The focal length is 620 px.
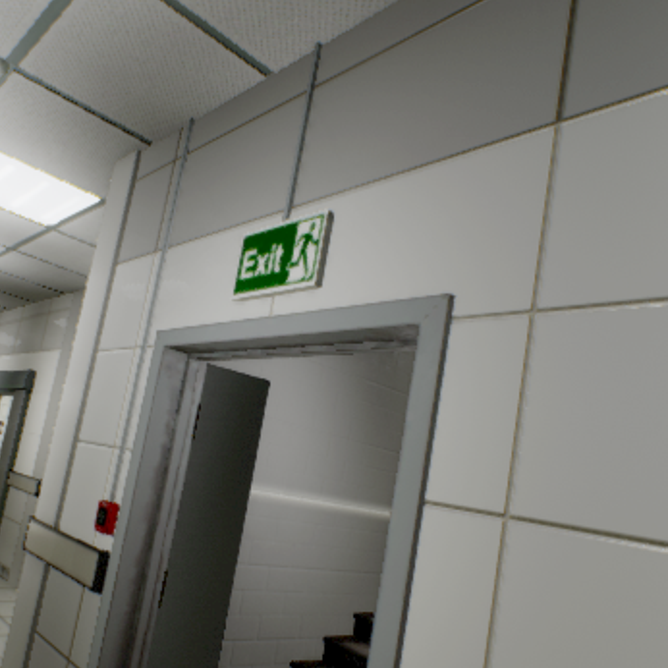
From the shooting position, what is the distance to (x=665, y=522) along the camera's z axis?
1.26 meters

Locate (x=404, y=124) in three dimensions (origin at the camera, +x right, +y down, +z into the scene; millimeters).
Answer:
(208, -657, 2111)

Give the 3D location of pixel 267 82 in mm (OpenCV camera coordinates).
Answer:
(-308, -1073, 2786)

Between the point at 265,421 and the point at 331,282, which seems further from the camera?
the point at 265,421

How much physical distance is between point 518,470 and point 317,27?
6.03ft

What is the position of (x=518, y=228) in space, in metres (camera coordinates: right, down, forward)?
(0.46, -0.26, 1.70)

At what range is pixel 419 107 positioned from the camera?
2.09 meters

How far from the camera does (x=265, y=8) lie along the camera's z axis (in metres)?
2.41

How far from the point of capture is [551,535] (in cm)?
139

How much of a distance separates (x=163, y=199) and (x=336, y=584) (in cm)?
310

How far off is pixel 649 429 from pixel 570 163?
69 centimetres

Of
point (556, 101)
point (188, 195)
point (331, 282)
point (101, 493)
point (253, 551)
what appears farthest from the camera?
point (253, 551)

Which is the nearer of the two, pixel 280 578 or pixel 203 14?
pixel 203 14

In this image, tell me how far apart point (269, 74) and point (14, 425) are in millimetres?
5887

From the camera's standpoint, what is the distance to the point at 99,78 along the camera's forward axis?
293cm

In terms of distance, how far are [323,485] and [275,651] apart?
1.22m

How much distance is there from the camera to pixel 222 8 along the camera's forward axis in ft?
7.97

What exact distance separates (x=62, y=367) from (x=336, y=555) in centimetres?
379

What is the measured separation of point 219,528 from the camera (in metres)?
2.84

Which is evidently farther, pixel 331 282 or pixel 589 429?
pixel 331 282

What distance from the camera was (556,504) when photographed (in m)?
1.41

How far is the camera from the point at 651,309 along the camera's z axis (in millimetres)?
1418

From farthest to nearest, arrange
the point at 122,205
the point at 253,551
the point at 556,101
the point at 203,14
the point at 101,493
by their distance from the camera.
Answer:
the point at 253,551 > the point at 122,205 > the point at 101,493 > the point at 203,14 > the point at 556,101
